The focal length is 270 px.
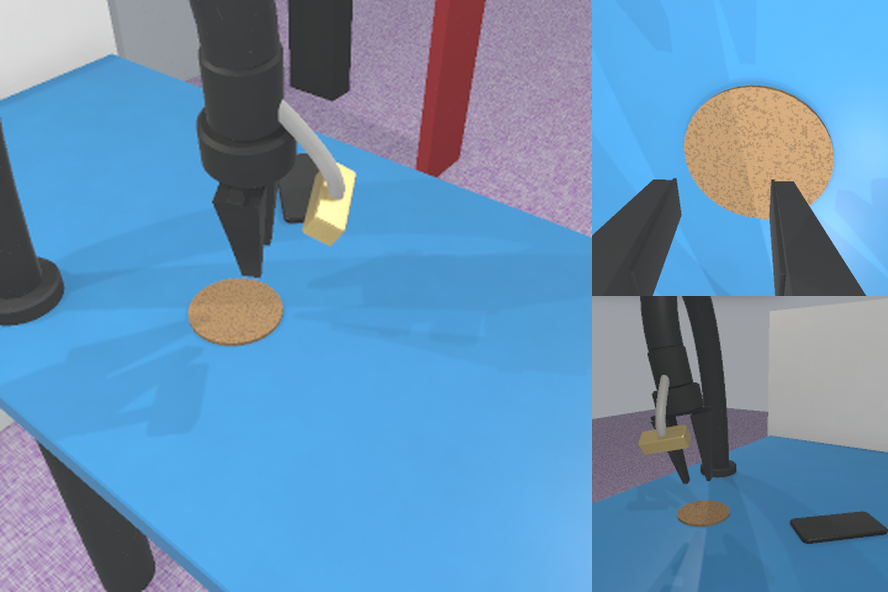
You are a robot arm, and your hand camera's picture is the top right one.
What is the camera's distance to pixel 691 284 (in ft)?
0.85

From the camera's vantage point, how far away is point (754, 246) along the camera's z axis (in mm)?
217

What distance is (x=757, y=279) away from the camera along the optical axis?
0.773 ft

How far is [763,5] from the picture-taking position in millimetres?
136

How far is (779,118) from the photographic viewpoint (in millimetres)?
157

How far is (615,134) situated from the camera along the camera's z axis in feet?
0.64

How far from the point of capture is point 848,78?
14.2cm
